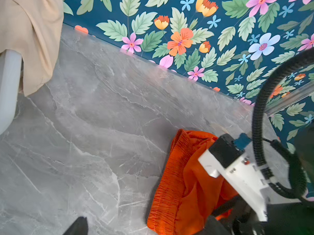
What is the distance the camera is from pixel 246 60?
610mm

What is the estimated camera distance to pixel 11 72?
17.3 centimetres

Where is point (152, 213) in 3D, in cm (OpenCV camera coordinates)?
(-0.8, 14.9, 27.8)

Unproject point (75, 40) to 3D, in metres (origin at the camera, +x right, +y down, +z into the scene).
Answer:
(-0.185, -0.163, 0.392)

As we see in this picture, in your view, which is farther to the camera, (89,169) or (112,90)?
(112,90)

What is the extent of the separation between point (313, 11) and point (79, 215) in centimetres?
71.0

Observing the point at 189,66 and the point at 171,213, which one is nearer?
the point at 171,213

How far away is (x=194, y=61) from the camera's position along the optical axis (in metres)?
0.577

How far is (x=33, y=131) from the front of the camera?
0.253 metres

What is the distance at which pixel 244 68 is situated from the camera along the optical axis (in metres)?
0.637

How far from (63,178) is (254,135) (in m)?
0.251

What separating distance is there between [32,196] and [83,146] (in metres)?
0.097

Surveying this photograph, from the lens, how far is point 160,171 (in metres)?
0.349

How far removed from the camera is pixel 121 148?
323 mm

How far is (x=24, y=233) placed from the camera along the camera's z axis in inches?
7.57

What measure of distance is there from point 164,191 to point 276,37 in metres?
0.550

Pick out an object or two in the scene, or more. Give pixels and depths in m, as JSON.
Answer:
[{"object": "orange shorts", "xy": [186, 190], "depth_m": 0.302}]

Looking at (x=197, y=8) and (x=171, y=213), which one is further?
(x=197, y=8)
